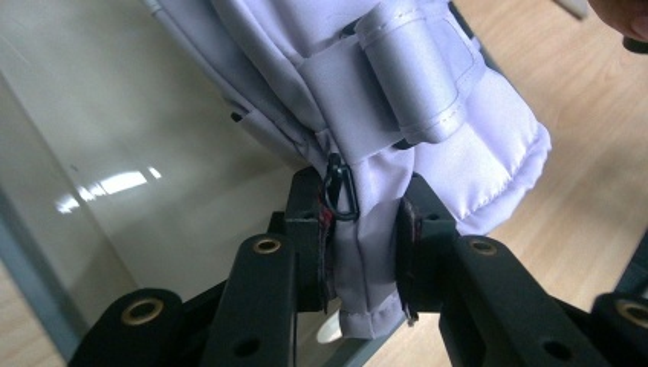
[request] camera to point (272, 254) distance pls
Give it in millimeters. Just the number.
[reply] 68
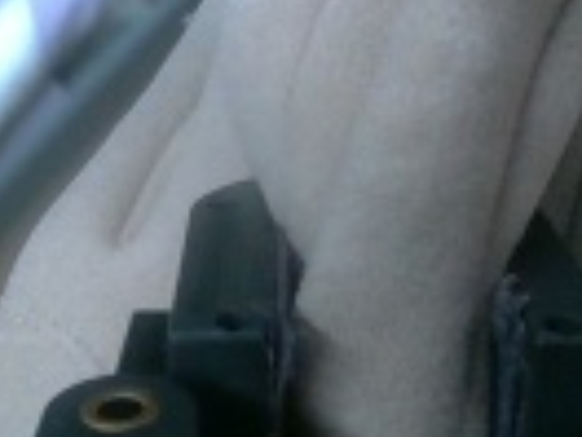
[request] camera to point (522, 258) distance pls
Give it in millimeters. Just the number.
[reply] 89
